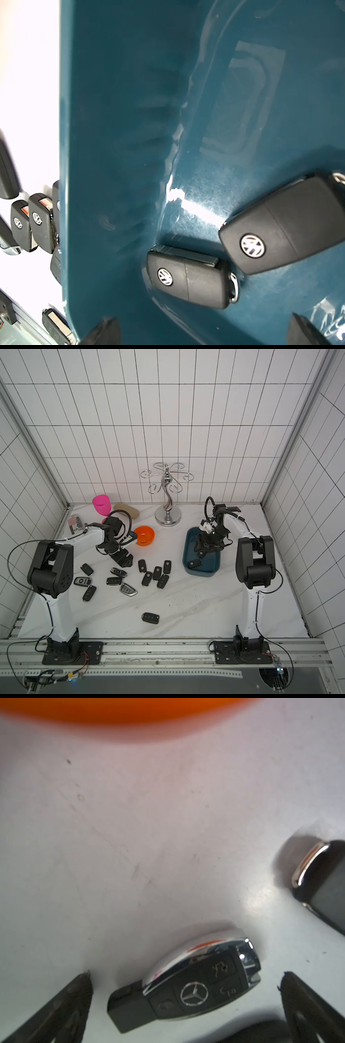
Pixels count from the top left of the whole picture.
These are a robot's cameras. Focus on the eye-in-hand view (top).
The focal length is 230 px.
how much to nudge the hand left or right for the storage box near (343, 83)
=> 57 mm right.
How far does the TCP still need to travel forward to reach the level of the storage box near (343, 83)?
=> 41 mm.
